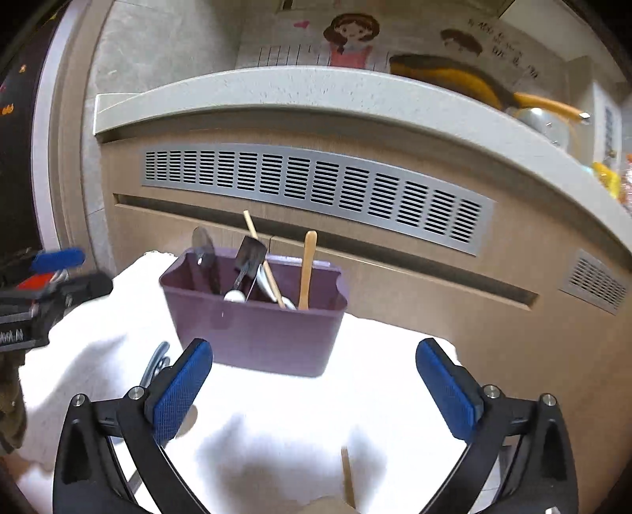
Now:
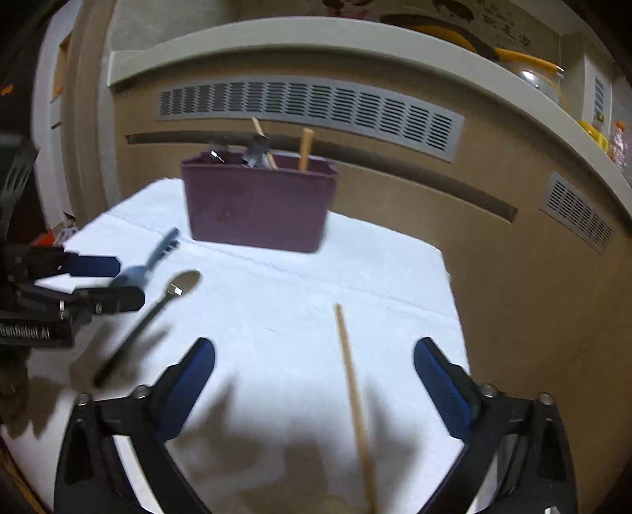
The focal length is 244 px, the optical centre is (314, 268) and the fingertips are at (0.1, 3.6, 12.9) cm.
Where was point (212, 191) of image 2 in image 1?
[199, 316]
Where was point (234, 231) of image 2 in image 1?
[228, 353]
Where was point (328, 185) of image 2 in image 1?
[333, 321]
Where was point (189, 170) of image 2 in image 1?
[171, 296]
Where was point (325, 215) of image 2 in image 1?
[331, 347]
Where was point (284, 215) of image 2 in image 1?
[285, 348]
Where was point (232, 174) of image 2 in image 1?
[222, 306]
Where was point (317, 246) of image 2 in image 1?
[321, 371]
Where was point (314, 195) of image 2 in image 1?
[319, 332]
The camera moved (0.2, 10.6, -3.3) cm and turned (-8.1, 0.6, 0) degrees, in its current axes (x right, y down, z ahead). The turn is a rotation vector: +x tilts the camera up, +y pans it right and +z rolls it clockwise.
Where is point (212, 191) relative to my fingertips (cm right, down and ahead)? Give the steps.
Same point in image 1: (199, 316)
Lens distortion: too large to triangulate
Depth by eye: about 25.1 cm
Right of the camera: about -11.6 cm
Down from the camera: about -8.7 cm
Offset = (right, down, depth) - fingertips = (-11.6, -8.7, 25.1) - (0.1, 3.6, 12.9) = (-11.7, -12.3, 12.2) cm
Between the fingers? no
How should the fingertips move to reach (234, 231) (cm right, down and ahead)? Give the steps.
Same point in image 1: (228, 353)
Lens distortion: too large to triangulate
Depth by eye: about 28.4 cm
Right of the camera: about -9.8 cm
Down from the camera: about -4.4 cm
Offset = (right, down, depth) - fingertips = (-9.8, -4.4, 28.4) - (0.1, 3.6, 12.9) = (-9.9, -8.0, 15.5) cm
Between the fingers? no
